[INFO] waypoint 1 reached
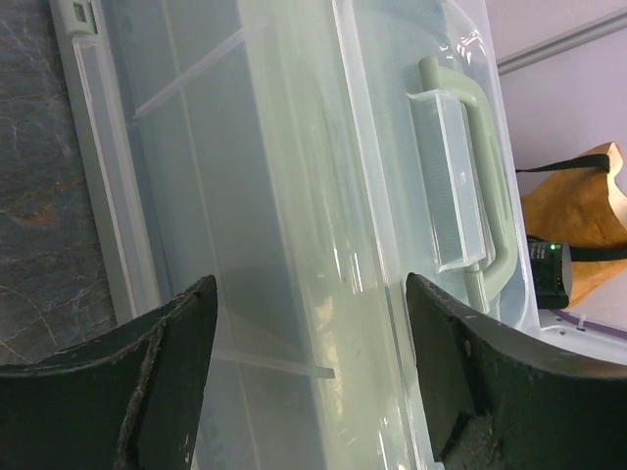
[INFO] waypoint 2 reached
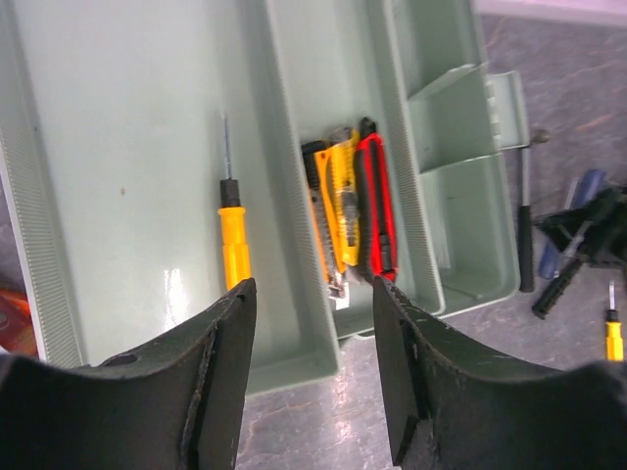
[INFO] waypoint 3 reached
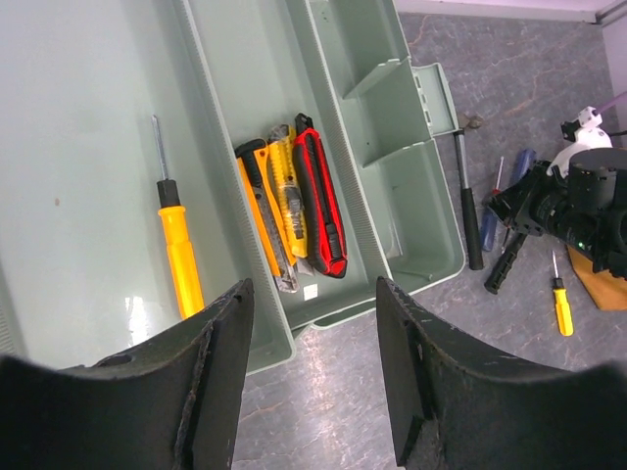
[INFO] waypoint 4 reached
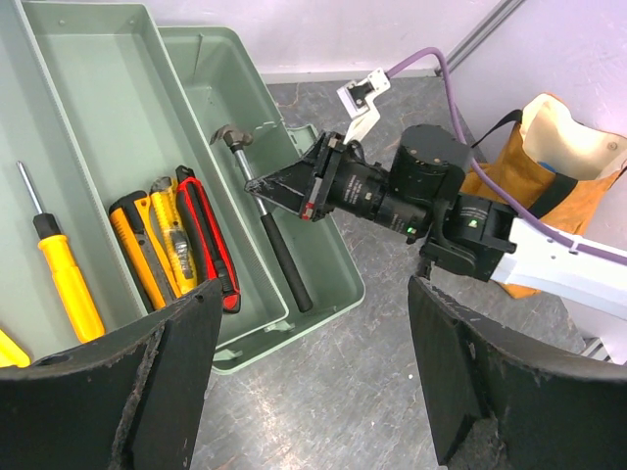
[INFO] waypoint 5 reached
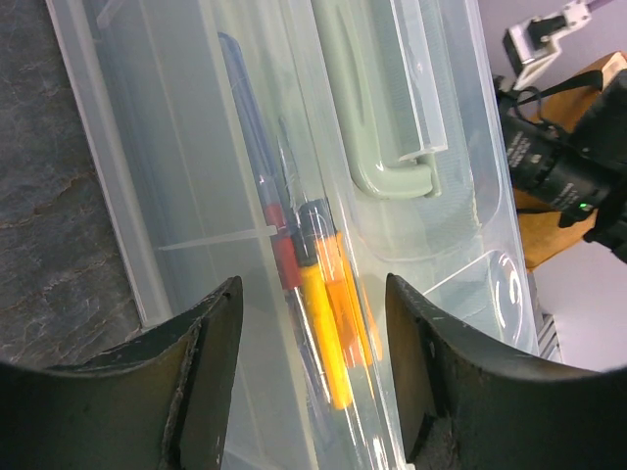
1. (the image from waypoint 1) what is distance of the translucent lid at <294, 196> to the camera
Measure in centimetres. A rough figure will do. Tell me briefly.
Looks like 13cm.
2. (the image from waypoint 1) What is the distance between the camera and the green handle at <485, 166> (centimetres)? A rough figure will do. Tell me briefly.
21cm.
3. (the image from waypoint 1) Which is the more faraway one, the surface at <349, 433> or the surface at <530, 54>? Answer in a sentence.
My answer is the surface at <530, 54>.
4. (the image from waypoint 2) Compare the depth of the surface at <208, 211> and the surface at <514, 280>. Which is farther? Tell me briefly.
the surface at <514, 280>
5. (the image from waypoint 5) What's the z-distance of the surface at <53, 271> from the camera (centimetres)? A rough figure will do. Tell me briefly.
About 26cm.
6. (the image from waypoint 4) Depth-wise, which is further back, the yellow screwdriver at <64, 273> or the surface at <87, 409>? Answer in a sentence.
That's the yellow screwdriver at <64, 273>.
